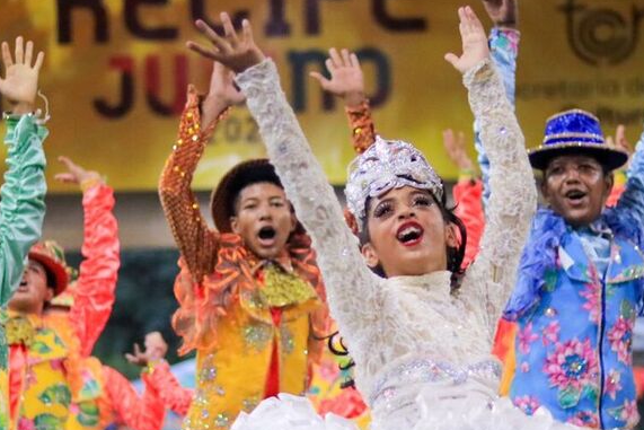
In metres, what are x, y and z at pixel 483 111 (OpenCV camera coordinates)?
(0.36, -0.23, 3.93)

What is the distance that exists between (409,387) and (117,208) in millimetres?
5546

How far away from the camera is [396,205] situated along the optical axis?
12.2 feet

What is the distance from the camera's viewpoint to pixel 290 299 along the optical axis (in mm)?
5326

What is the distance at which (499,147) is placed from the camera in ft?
12.7

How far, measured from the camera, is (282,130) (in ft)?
11.3

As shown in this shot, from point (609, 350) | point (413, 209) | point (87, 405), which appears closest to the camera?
point (413, 209)

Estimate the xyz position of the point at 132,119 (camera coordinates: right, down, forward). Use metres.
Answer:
(-0.94, -0.48, 8.79)

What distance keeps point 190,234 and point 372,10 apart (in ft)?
11.7

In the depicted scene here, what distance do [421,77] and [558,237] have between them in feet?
11.9

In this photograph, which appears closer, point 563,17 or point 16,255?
point 16,255

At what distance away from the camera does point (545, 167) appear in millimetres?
5266

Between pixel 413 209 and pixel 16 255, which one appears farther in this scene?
pixel 16 255

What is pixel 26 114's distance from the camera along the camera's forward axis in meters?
5.01

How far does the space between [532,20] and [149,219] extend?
215cm

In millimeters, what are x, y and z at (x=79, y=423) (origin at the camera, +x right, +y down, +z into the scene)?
(-1121, 965, 8177)

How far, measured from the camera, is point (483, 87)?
3.94 meters

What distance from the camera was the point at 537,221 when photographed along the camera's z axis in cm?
520

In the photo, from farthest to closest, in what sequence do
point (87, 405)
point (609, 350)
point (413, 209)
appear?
point (87, 405) > point (609, 350) > point (413, 209)

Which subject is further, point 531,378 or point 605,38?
point 605,38

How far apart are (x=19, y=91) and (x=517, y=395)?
166 cm

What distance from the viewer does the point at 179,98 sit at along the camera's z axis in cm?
879

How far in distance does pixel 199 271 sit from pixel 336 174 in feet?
10.9
